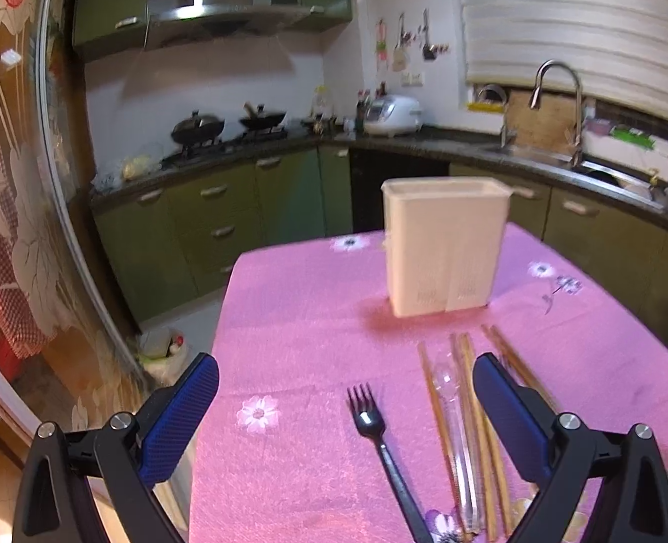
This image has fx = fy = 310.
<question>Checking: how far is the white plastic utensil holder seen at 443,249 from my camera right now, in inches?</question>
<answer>12.8</answer>
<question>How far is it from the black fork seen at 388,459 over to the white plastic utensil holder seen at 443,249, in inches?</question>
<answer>8.8</answer>
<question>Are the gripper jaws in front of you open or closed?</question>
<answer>Open</answer>
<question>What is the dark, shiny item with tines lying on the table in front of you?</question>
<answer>A fork</answer>
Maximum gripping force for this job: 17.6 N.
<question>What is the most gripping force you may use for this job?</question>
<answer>17.6 N</answer>
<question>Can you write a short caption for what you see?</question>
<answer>A robot's grippers reach over a pink-covered table with utensils and a cream container in a green kitchen.</answer>
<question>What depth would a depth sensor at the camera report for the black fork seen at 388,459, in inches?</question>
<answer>8.5</answer>
